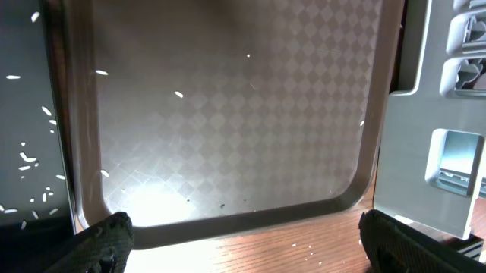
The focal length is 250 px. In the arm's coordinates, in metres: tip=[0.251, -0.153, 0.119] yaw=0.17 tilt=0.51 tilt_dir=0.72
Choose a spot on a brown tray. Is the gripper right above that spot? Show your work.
Brown tray: pixel (241, 156)
Where the gripper would land: (179, 149)
Error right in the image ≈ 0.058 m
Error up in the image ≈ -0.012 m
Image right, in the arm's axes = (cos(yaw), sin(yaw)) = (cos(0.17), sin(0.17)) = (0.986, 0.169)
Image up, in the arm's axes = (-sin(yaw), cos(yaw)) = (-0.169, 0.986)
Move = error right * image right + error up * image up = 0.058 * (0.986, 0.169) + (-0.012) * (-0.169, 0.986) = (0.059, -0.002) m
Goal = tip + move = (0.251, -0.153) + (0.059, -0.002) = (0.310, -0.155) m
Distance to move = sqrt(0.059^2 + (-0.002)^2) = 0.059 m
Lined up (within 0.02 m)? 0.059 >= 0.02, so no
